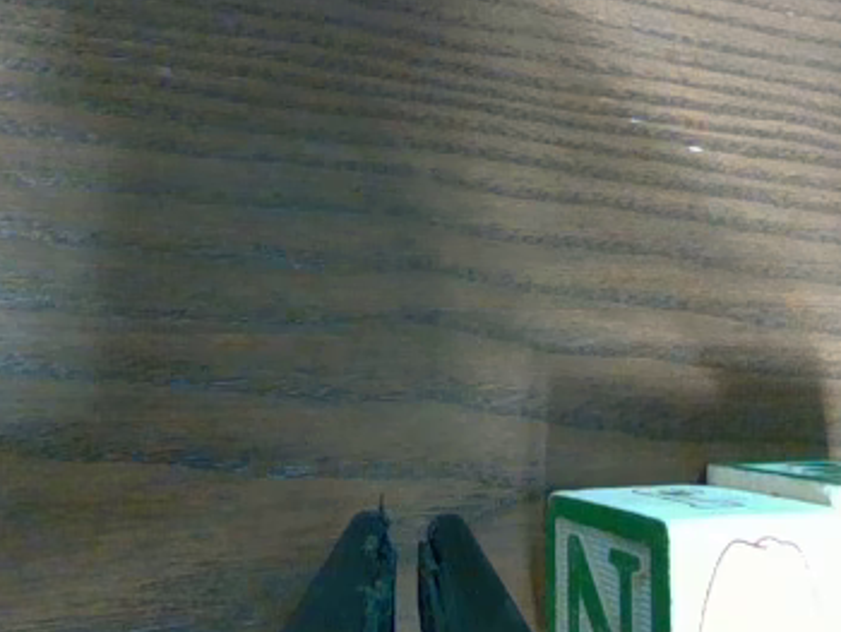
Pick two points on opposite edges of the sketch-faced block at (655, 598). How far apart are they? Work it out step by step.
Physical size ≈ 3.6 cm
Edge pixels: (551, 598), (822, 598)
Size in pixels = 822 - 551 = 271 px
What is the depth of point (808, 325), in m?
0.145
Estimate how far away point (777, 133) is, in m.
0.148
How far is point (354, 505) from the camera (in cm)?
11.1
